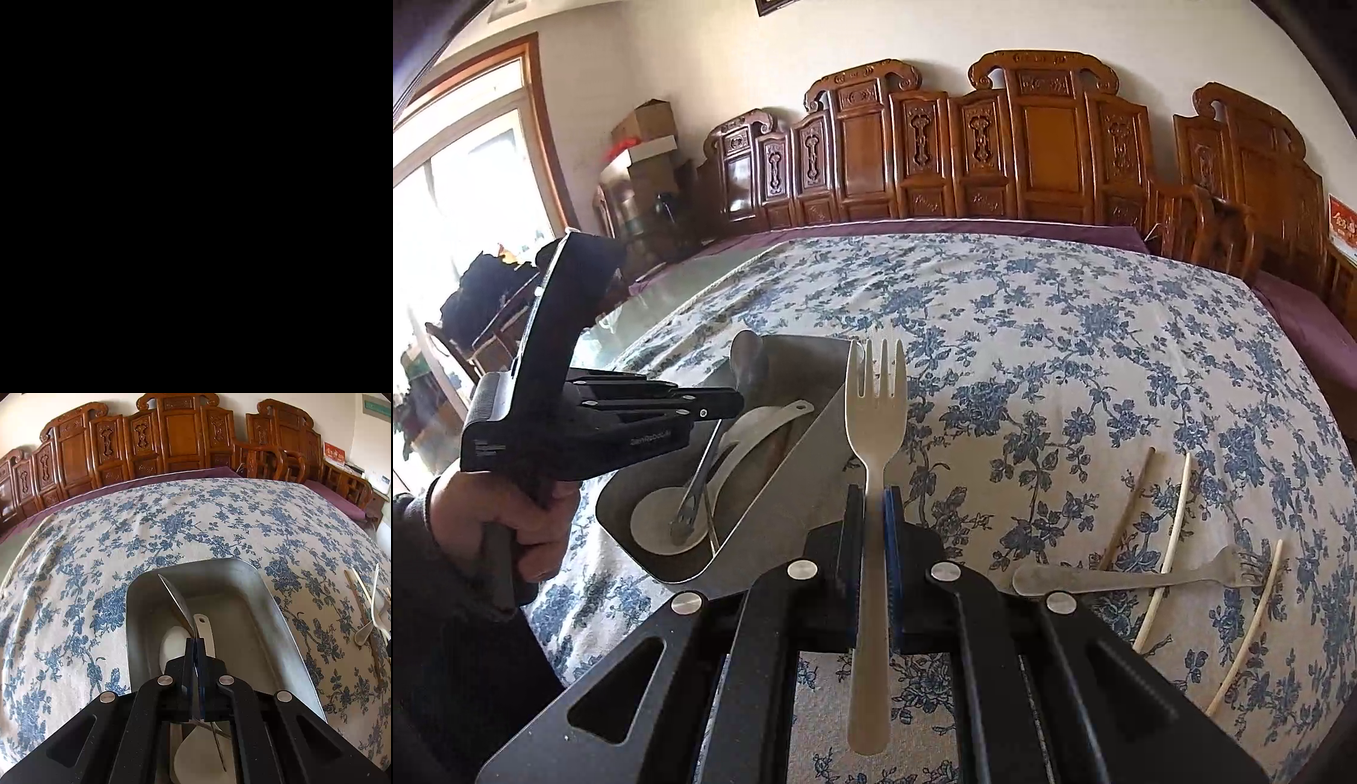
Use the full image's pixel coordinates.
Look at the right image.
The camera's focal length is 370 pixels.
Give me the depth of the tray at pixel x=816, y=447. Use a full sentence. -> The tray at pixel x=816, y=447 appears at a camera distance of 21 cm.
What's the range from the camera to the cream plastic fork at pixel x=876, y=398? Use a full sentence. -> The camera is separated from the cream plastic fork at pixel x=876, y=398 by 15 cm.
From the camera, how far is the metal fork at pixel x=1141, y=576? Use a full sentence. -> Relative to the camera, the metal fork at pixel x=1141, y=576 sits at a depth of 15 cm.
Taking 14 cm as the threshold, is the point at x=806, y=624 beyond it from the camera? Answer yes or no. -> No.
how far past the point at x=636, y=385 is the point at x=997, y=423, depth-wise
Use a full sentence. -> The difference in camera distance, the point at x=997, y=423 minus the point at x=636, y=385, is 6 cm.
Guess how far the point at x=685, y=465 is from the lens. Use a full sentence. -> Relative to the camera, the point at x=685, y=465 sits at a depth of 26 cm.
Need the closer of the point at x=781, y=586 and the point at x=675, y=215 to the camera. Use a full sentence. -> Comparing how far the point at x=781, y=586 and the point at x=675, y=215 are from the camera, the nearer is the point at x=781, y=586.
